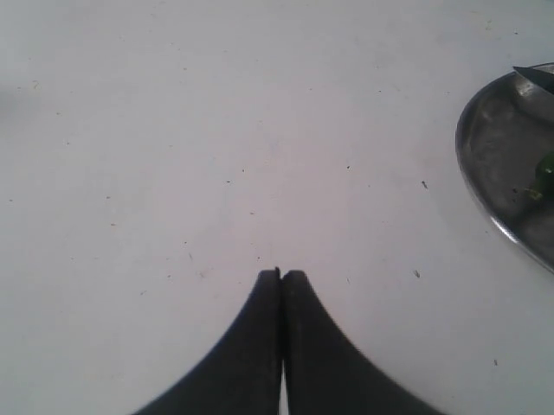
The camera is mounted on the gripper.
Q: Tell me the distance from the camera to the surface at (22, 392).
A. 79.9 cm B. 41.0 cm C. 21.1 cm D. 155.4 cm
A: C
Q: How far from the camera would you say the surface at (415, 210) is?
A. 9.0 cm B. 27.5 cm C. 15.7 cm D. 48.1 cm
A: B
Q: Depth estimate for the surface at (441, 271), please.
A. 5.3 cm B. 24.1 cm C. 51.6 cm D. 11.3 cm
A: B
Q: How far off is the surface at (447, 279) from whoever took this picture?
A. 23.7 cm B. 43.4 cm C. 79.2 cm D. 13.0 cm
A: A
